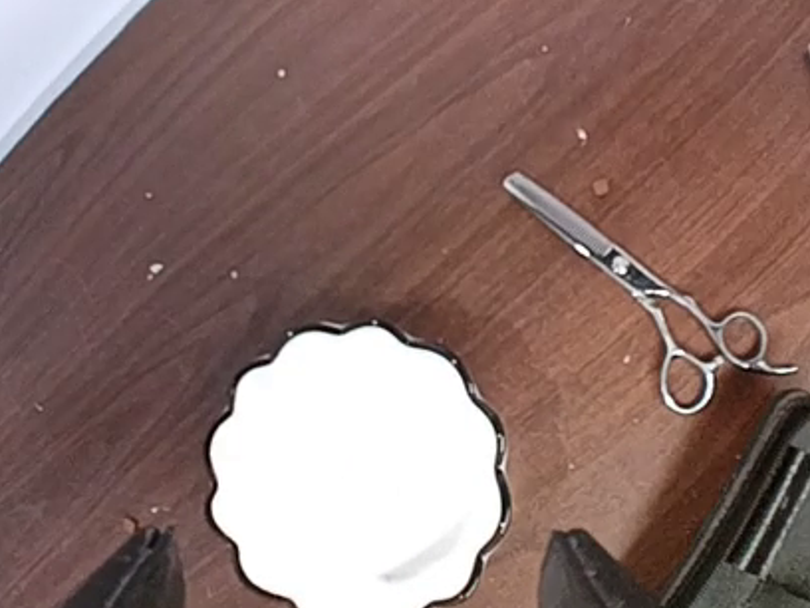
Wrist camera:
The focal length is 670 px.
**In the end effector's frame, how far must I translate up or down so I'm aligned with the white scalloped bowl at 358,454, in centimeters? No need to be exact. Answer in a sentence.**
For the arm to point straight at the white scalloped bowl at 358,454, its up/down shift in the gripper frame is 12cm down.

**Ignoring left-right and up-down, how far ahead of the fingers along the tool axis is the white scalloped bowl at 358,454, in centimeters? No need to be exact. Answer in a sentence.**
In the gripper's forward direction, the gap from the tips to the white scalloped bowl at 358,454 measures 15cm.

